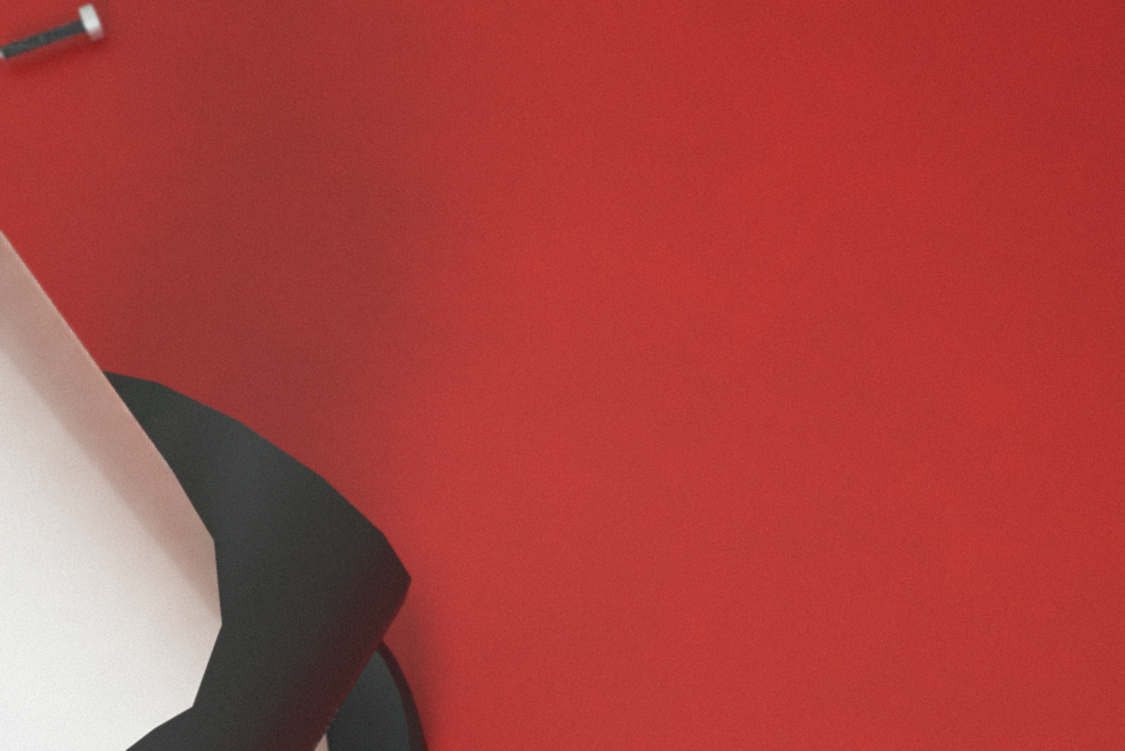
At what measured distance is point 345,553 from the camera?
34.3 centimetres

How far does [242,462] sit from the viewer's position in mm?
332

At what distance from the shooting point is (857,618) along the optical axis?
1.637 ft

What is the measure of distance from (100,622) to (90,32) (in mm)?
432

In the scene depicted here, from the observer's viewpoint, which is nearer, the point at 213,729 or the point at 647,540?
the point at 213,729

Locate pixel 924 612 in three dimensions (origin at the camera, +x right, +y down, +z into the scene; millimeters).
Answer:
(131, 86, 500)

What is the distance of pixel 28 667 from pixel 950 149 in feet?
1.526

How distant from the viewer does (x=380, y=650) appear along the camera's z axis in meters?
0.458

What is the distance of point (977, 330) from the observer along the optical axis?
561 millimetres

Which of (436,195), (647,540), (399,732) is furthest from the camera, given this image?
(436,195)

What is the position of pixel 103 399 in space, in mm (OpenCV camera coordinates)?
(-89, 5, 270)

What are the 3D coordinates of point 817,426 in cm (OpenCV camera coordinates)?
(9.9, 2.0, 53.9)

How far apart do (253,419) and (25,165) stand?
0.170 meters

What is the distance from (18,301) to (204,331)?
12.86 inches

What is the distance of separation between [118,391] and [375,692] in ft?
0.500

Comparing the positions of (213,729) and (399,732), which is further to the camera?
(399,732)

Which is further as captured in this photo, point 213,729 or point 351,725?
point 351,725

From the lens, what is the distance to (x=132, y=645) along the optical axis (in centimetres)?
28.5

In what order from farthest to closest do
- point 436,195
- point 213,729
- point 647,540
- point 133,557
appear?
point 436,195 → point 647,540 → point 213,729 → point 133,557

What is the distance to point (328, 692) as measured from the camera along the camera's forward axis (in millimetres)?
348

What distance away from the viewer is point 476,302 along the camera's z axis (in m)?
0.568

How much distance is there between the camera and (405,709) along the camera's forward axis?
44.8 cm

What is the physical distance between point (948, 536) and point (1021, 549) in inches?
1.05
